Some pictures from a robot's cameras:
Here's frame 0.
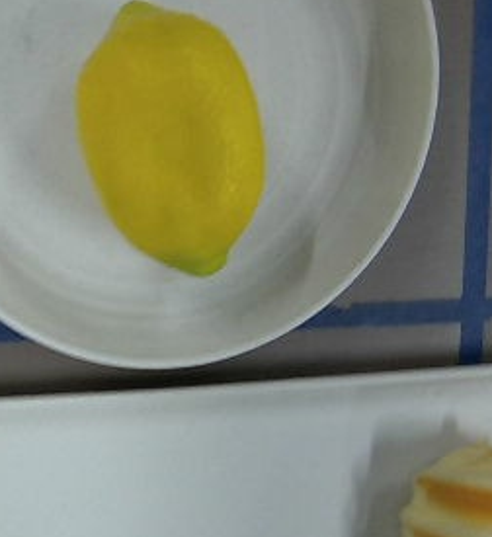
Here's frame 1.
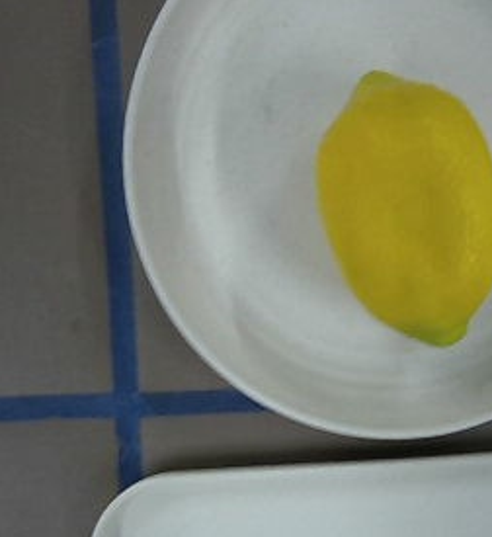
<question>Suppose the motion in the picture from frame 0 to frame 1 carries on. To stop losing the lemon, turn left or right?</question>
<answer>Right.</answer>
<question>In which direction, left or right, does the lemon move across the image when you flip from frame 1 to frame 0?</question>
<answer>Left.</answer>
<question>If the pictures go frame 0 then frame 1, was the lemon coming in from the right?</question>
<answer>No.</answer>
